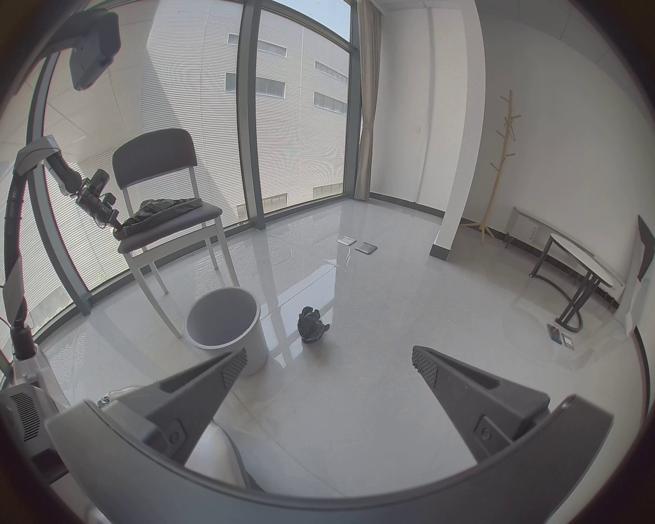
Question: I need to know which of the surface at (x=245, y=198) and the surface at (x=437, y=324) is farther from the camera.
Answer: The surface at (x=245, y=198) is the farther one.

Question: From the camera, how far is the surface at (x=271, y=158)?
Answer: About 1.428 meters.

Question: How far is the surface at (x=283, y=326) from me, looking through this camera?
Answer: About 0.693 meters.

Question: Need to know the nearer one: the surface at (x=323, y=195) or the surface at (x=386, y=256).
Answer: The surface at (x=386, y=256), it seems.

